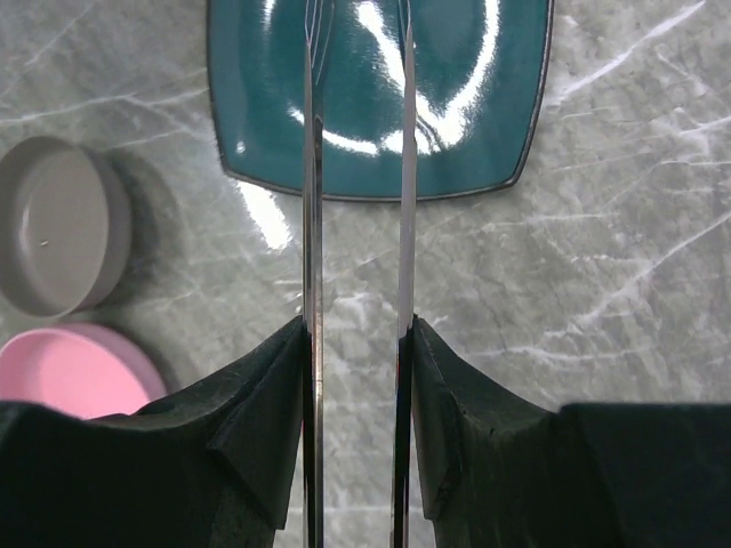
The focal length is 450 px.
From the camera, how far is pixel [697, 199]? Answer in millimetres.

251 mm

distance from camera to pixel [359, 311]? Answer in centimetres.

28.3 cm

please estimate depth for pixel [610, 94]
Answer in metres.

0.250 m

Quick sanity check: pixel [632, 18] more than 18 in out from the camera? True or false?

false

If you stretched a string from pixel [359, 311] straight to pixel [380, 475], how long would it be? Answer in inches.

4.4 in

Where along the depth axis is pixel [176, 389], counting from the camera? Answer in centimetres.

30.5 cm

